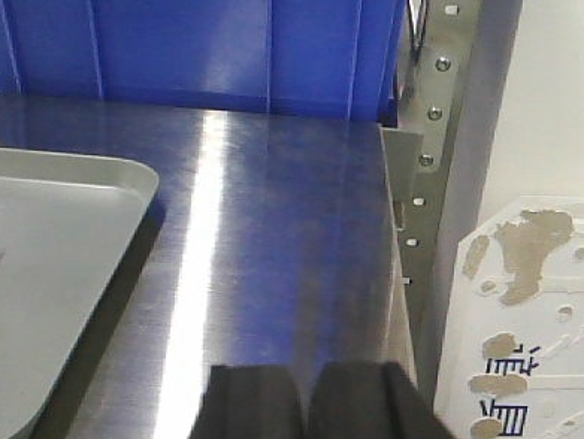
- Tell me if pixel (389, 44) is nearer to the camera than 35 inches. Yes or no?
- Yes.
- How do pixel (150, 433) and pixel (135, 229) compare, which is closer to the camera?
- Pixel (150, 433).
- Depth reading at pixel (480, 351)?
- About 36 inches.
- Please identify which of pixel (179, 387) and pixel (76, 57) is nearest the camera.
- Pixel (179, 387).
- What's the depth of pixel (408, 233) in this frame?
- About 31 inches.
